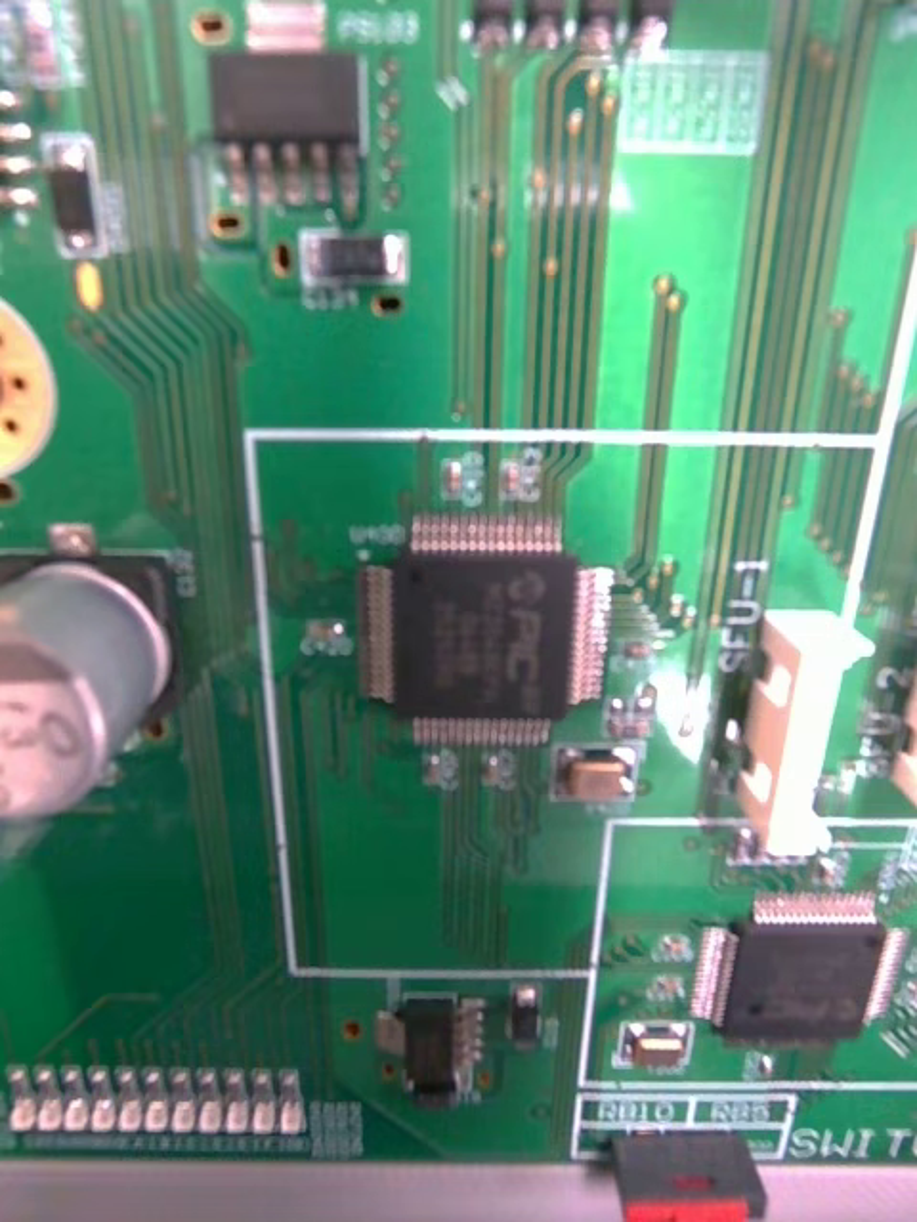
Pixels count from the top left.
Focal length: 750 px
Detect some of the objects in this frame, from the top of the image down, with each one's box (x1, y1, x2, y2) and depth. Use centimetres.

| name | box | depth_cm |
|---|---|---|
| green circuit board | [0, 0, 917, 1163] | 3.8 |
| small black chip | [632, 0, 676, 25] | 3.2 |
| small black chip | [579, 0, 619, 25] | 3.1 |
| small black chip | [525, 0, 565, 25] | 3.1 |
| small black chip | [474, 0, 514, 27] | 3.1 |
| small black chip | [208, 52, 365, 147] | 3.3 |
| small black chip | [48, 164, 96, 248] | 3.4 |
| small black chip | [298, 229, 409, 288] | 3.5 |
| black square microchip | [394, 554, 579, 720] | 4.2 |
| silver cylindrical capacitor | [0, 563, 172, 819] | 3.4 |
| white plastic connector | [737, 609, 875, 857] | 4.1 |
| black square microchip | [720, 922, 886, 1044] | 5.0 |
| small black chip | [510, 985, 541, 1048] | 5.2 |
| small black chip | [399, 997, 457, 1107] | 5.2 |

